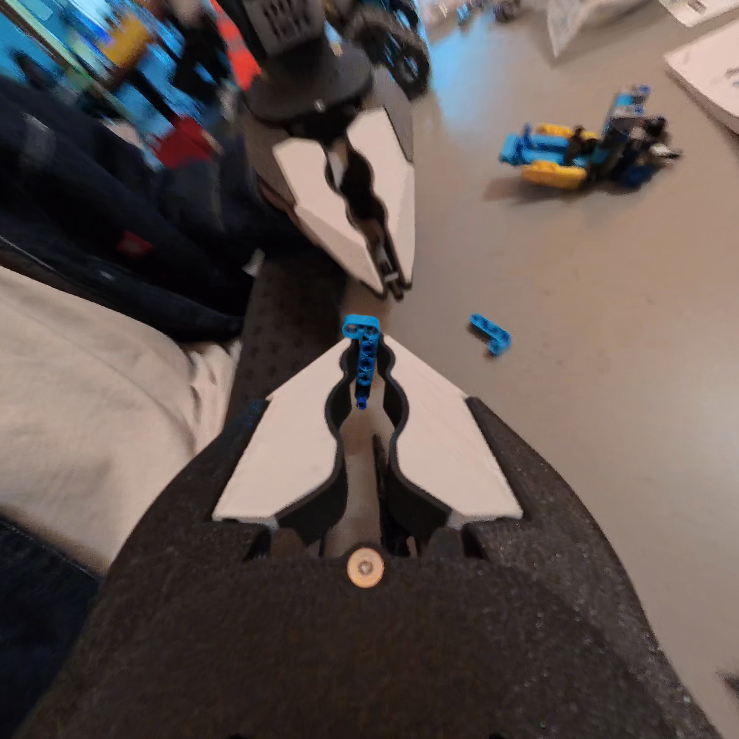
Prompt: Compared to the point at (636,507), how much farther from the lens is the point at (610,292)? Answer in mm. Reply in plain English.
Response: Looks like 41 mm.

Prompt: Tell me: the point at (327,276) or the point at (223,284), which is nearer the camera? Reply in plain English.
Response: The point at (327,276), by the look of it.

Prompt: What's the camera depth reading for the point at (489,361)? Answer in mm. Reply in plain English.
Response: About 198 mm.

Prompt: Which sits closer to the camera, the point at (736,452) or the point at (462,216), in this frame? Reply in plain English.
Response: It's the point at (736,452).

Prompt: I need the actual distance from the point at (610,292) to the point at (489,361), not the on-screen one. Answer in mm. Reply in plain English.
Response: My estimate is 79 mm.

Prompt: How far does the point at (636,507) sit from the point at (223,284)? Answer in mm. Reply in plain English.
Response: I'd say 424 mm.

